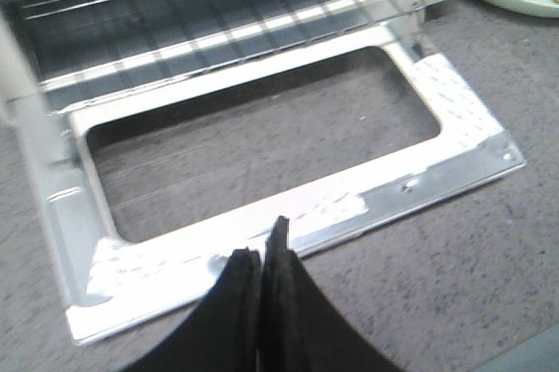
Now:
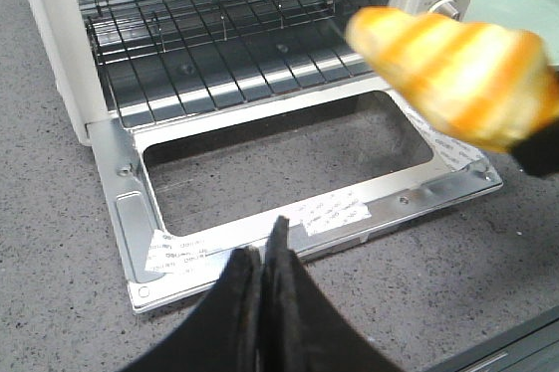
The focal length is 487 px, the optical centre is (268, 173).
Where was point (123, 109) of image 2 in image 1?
[55, 80]
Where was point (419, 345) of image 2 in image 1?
[424, 362]
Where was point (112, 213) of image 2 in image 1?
[45, 218]
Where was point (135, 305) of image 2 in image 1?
[75, 338]
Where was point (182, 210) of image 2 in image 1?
[140, 203]
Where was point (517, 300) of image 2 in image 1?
[539, 302]
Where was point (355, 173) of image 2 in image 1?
[347, 149]
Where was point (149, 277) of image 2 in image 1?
[93, 300]
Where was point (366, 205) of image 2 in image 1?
[361, 197]
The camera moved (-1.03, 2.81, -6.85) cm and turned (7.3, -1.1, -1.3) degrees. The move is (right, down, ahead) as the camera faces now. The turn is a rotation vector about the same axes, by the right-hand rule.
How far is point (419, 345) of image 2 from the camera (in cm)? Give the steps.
Match in image 1: (424, 362)
Lens distortion: small
Corrected for the turn = (424, 362) rotated by (-7.3, 1.1, 1.3) degrees = (439, 443)
Parallax in y = 443 - 345 = 98 px
Pixels from centre = 443 - 173 = 270 px
Depth = (focal length * move down - pixels from centre * move ahead) / parallax = (487 * 2.81 - 270 * (-6.85)) / 98 = (1368.47 - (-1849.5)) / 98 = 3217.97 / 98 = 32.8 cm
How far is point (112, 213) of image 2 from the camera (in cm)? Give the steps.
Match in image 1: (45, 218)
Lens distortion: small
Corrected for the turn = (45, 218) rotated by (-7.3, 1.1, 1.3) degrees = (50, 276)
Parallax in y = 276 - 213 = 63 px
Pixels from centre = 276 - 173 = 103 px
Depth = (focal length * move down - pixels from centre * move ahead) / parallax = (487 * 2.81 - 103 * (-6.85)) / 63 = (1368.47 - (-705.55)) / 63 = 2074.02 / 63 = 32.9 cm
